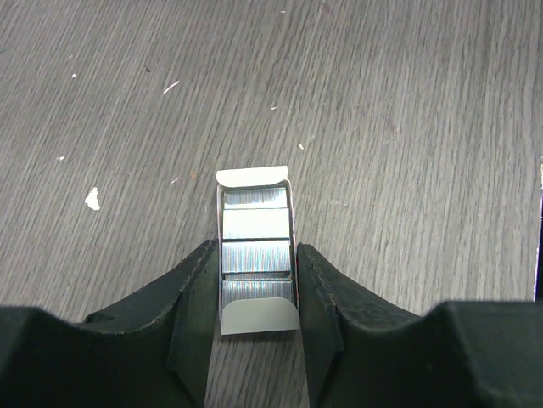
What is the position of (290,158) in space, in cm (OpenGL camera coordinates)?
(0.9, 2.0, -16.6)

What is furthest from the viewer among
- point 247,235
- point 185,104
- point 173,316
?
point 185,104

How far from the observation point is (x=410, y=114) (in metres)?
0.172

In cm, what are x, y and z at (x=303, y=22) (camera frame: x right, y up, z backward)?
(1.6, 9.2, -18.7)

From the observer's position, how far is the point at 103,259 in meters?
0.154

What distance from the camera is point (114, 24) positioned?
0.189 m

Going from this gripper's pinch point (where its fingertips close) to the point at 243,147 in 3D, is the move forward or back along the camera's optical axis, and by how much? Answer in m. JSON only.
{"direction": "forward", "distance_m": 0.019}

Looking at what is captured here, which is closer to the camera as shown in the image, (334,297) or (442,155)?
(334,297)

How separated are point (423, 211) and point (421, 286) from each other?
0.032 meters

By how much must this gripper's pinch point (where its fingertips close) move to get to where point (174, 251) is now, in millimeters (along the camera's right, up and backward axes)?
(-36, -1, -6)

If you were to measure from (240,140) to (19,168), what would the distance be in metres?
0.104

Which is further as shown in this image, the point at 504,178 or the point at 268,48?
the point at 268,48

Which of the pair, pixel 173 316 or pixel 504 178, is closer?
pixel 173 316

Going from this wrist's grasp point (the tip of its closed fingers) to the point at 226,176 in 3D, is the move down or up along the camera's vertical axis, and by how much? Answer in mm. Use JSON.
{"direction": "up", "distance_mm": 30}

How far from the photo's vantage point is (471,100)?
173 millimetres

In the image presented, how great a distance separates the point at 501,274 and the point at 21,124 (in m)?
0.226

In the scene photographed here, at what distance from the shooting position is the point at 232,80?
17.8cm

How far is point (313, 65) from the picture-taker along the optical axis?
18.0 centimetres

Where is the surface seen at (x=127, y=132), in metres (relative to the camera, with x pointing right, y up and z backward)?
(-0.068, 0.034, -0.171)

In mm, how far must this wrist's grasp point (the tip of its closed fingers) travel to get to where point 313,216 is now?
29

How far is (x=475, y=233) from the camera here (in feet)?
0.509

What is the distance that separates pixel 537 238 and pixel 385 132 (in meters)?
0.077

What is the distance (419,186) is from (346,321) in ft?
0.361

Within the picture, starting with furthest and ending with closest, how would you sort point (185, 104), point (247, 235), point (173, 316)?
point (185, 104), point (247, 235), point (173, 316)

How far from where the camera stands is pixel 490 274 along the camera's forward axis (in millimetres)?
150

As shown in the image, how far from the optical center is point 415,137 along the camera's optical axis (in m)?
0.168

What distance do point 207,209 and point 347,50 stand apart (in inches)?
4.10
